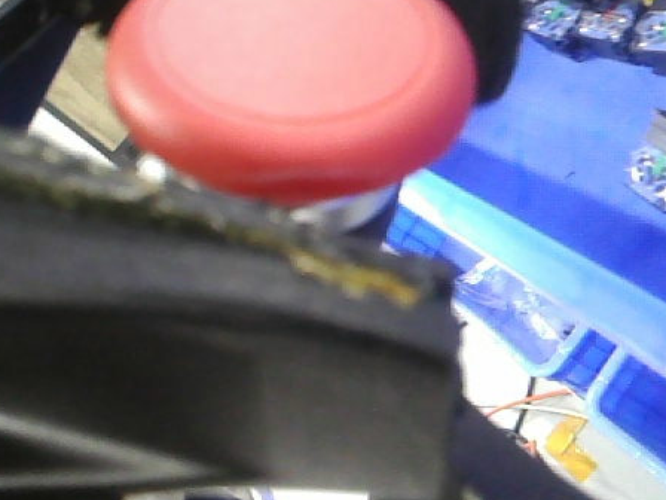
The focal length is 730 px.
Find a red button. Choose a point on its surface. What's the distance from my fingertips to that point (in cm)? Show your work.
Where the fingertips would meet: pixel (280, 382), depth ≈ 11.7 cm
Red button: pixel (293, 75), depth ≈ 7.3 cm
Ahead = object depth - fingertip depth = 7.3 - 11.7 = -4.4 cm
Right of the fingertips ≈ 0.0 cm
Down from the fingertips ≈ -4.2 cm
Distance = √(ahead² + right² + down²) = √((-4.4)² + 0.0² + (-4.2)²) = 6.1 cm
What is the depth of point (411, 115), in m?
0.07
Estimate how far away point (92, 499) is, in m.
0.07
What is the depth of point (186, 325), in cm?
6.0
